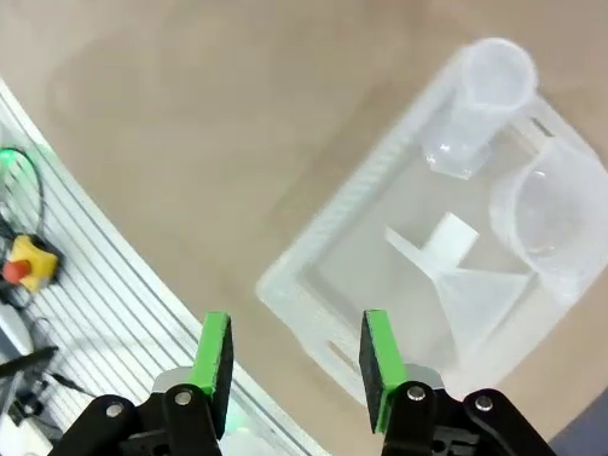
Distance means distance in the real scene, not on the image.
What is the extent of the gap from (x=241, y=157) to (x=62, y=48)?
328 millimetres

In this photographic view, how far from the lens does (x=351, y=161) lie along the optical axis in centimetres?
43.7

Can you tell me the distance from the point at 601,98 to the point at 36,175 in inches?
34.86

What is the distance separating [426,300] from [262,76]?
288mm

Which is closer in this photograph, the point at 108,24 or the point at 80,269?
the point at 108,24

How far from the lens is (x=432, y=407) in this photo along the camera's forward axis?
95 millimetres

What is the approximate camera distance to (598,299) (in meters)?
0.382

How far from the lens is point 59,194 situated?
2.325 feet

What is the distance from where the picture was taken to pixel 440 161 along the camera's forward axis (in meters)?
0.415

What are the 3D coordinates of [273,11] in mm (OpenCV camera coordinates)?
(-31, -236, 441)

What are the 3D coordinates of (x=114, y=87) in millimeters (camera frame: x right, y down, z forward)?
(-237, -178, 499)

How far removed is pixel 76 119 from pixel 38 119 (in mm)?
83

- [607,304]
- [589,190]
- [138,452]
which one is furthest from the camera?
[607,304]

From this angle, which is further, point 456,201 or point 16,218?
point 16,218

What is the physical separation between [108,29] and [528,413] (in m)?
0.684

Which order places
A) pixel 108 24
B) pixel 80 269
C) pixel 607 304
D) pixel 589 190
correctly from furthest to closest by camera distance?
pixel 80 269 → pixel 108 24 → pixel 607 304 → pixel 589 190

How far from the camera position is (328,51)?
43.1 cm

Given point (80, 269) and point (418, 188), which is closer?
point (418, 188)

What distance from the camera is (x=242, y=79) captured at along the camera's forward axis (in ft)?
1.497

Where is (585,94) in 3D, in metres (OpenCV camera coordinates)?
(0.289, -0.134, 0.371)

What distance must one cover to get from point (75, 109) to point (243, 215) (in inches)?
11.17

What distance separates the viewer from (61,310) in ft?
2.387

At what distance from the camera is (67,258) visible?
0.714 m
